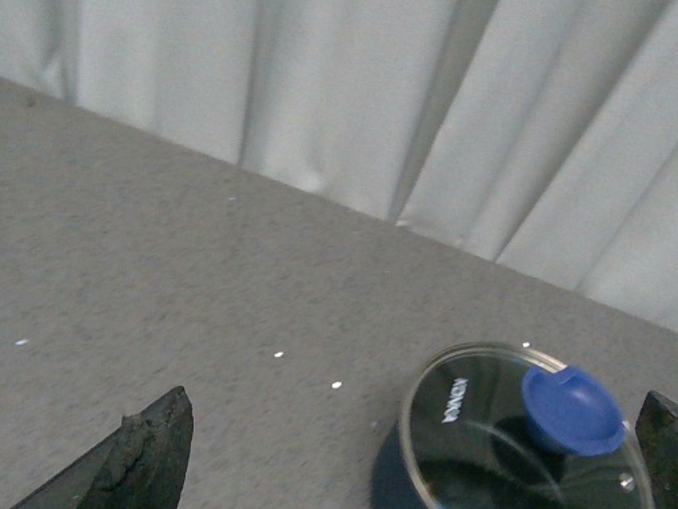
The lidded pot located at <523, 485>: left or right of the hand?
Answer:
right
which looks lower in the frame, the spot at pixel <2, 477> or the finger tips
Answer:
the spot at pixel <2, 477>
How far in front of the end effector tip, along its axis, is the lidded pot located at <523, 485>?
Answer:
~138 mm
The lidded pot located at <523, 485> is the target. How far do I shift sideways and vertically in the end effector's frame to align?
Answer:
right by 85 mm, down by 175 mm
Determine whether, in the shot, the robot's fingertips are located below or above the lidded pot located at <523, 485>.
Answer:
above
